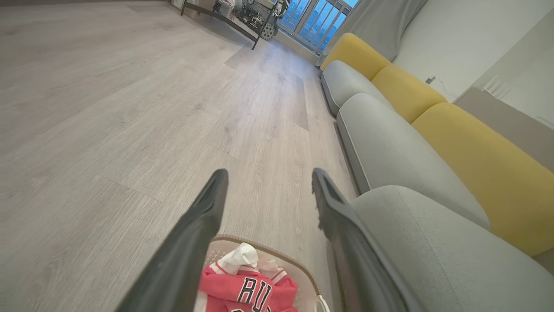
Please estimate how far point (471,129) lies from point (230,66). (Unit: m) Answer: I'd say 1.70m.
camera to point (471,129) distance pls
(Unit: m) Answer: Its depth is about 1.33m.
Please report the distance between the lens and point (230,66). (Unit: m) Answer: Its depth is about 1.56m.
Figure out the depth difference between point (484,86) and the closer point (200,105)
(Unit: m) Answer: Point (484,86) is farther by 0.78m.
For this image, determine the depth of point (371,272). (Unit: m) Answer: Estimated at 0.06m.
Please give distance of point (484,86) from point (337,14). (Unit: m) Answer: My estimate is 2.44m.
